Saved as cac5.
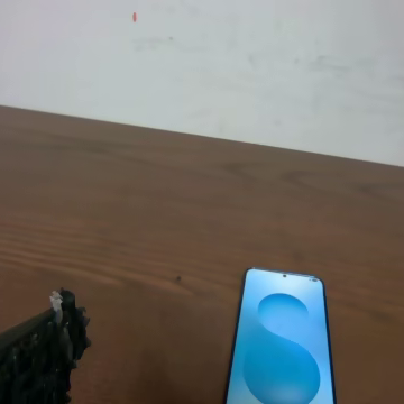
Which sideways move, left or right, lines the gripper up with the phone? right
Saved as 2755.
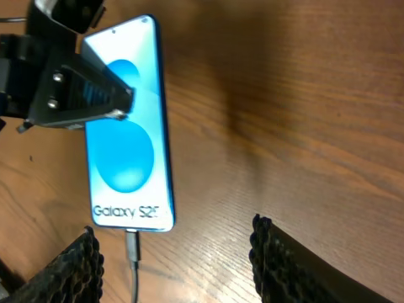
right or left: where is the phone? left
